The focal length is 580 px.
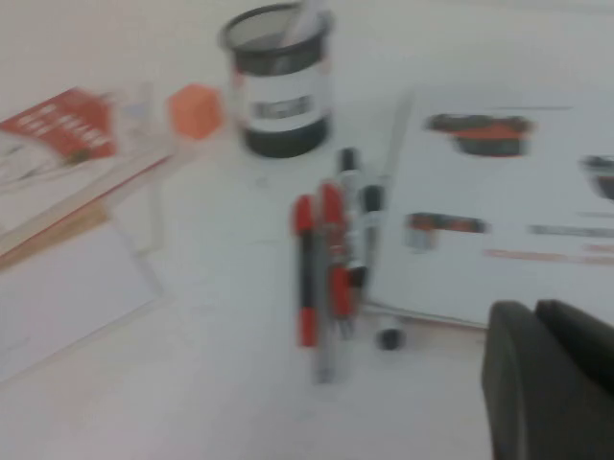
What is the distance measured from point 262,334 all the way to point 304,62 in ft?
0.76

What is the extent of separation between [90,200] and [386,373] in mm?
300

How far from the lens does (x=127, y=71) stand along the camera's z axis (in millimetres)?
699

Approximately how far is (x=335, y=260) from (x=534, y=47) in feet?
1.25

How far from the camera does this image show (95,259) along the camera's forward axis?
44.4 centimetres

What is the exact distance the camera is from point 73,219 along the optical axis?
48.6 cm

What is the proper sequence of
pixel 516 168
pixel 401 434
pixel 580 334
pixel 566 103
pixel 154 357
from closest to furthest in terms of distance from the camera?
pixel 580 334
pixel 401 434
pixel 154 357
pixel 516 168
pixel 566 103

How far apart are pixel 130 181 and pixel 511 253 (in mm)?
328

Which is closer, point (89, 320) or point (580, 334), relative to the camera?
point (580, 334)

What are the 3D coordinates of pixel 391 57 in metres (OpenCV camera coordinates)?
(0.103, -0.199, 0.648)

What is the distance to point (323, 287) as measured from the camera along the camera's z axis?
15.56 inches

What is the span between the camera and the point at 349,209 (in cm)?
44.5

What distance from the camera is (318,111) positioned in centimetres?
51.1

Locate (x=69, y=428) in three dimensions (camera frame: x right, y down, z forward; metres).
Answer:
(-0.134, 0.112, 0.341)

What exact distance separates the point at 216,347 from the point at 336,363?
0.256 feet

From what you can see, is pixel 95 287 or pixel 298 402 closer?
pixel 298 402

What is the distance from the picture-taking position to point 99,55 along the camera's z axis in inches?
29.32

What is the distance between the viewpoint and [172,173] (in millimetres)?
526

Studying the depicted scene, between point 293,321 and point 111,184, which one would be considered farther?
point 111,184

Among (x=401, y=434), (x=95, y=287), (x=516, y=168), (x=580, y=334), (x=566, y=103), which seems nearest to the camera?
(x=580, y=334)

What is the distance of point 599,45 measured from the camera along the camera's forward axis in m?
0.61

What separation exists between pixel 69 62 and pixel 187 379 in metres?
0.54

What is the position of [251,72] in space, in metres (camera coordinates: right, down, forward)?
(-0.039, -0.136, 0.479)
